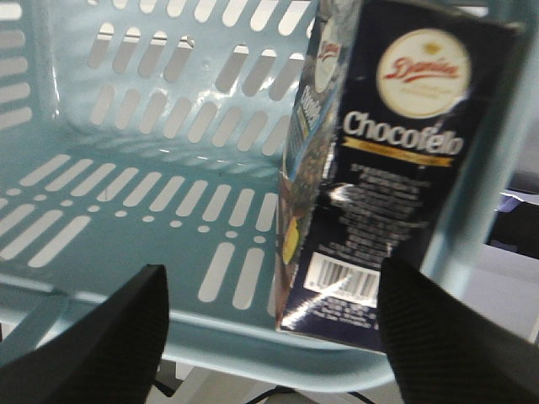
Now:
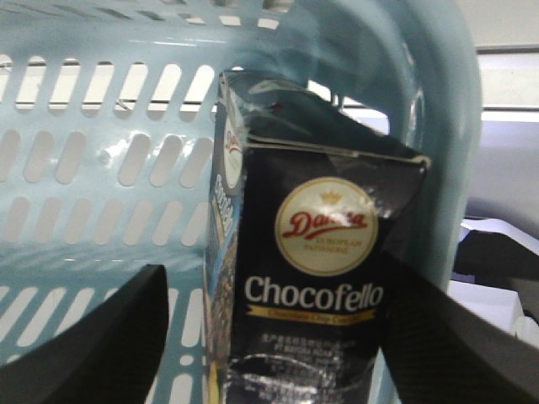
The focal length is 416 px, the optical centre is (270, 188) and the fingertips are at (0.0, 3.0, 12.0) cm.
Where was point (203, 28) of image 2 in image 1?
out of view
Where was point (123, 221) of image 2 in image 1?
[214, 124]
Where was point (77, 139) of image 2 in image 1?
[186, 41]
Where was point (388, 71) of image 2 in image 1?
out of view
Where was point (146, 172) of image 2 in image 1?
[241, 81]
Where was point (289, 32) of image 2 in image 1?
out of view
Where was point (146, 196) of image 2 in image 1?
[238, 103]
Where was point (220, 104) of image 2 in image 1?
[318, 19]
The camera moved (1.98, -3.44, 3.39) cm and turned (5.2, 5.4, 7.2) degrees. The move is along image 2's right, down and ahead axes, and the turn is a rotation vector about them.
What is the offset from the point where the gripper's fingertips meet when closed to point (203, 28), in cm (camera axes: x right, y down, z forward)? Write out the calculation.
Same point in image 1: out of view, so can't triangulate
Depth by eye ≈ 20.5 cm
Right of the camera = (x - centre x) × depth / focal length = (203 - 270) × 20.5 / 416 = -3.3 cm
Down from the camera = (y - centre y) × depth / focal length = (28 - 188) × 20.5 / 416 = -7.9 cm
From the fingertips = (right, down, depth) - fingertips = (-3.3, -7.9, 20.5) - (0.0, 3.0, 12.0) = (-3.3, -10.9, 8.5) cm
Is that point where the fingertips would close? no
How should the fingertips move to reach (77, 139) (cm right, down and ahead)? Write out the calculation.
Same point in image 1: (186, 41)
Lens distortion: small
Without the rotation = (186, 41) rotated by (-5.2, -5.4, -7.2) degrees = (132, 93)
Parallax in x = 132 - 77 = 55 px
Pixels from centre = 132 - 270 = -138 px
Depth = (focal length × move right - pixels from centre × move ahead) / parallax = (416 × 1.98 - (-138) × 3.39) / 55 = (823.68 - (-467.82)) / 55 = 1291.5 / 55 = 23.5 cm
Right of the camera = (x - centre x) × depth / focal length = (77 - 270) × 23.5 / 416 = -10.9 cm
Down from the camera = (y - centre y) × depth / focal length = (139 - 188) × 23.5 / 416 = -2.8 cm
From the fingertips = (right, down, depth) - fingertips = (-10.9, -2.8, 23.5) - (0.0, 3.0, 12.0) = (-10.9, -5.8, 11.5) cm
Is that point where the fingertips would close? no
